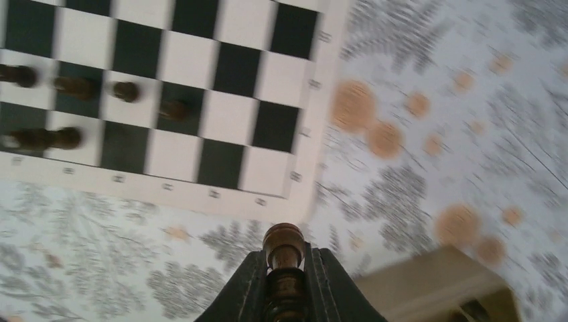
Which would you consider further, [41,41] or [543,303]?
[543,303]

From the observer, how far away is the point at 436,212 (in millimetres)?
251

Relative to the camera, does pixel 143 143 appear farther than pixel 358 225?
No

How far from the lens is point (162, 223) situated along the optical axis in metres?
0.233

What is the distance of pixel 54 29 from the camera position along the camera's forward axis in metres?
0.205

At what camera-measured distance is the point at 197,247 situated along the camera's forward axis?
0.780ft

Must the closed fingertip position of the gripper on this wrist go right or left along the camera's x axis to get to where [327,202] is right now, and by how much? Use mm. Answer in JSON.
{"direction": "right", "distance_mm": 34}

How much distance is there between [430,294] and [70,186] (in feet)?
0.931

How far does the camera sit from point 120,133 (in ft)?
0.718

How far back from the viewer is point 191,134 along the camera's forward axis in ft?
0.734

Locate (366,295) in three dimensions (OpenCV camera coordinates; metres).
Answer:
(0.066, 0.106, 0.231)

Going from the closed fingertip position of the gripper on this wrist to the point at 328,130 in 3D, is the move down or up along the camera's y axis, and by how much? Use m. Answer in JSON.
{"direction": "up", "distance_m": 0.061}

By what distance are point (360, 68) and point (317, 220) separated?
0.421 feet

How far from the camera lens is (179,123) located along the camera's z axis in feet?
0.727

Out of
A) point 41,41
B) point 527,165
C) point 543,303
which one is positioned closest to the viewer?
point 41,41

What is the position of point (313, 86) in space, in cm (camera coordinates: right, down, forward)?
(2.2, -6.1, 22.6)

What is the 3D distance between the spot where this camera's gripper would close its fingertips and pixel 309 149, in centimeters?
14.6

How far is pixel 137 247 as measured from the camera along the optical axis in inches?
9.19

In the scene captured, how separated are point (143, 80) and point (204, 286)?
17.3 cm

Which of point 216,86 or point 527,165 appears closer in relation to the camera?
point 216,86

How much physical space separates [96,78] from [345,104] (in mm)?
191

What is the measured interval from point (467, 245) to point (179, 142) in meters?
0.266

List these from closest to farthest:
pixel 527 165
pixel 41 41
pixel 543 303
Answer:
pixel 41 41
pixel 527 165
pixel 543 303

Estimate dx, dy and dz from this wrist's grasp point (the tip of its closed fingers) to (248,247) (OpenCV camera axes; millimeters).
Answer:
(-33, 37, 146)

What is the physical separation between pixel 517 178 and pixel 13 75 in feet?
1.317

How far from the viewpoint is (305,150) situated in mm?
233

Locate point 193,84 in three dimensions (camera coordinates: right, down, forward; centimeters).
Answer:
(-7.0, -6.0, 21.9)
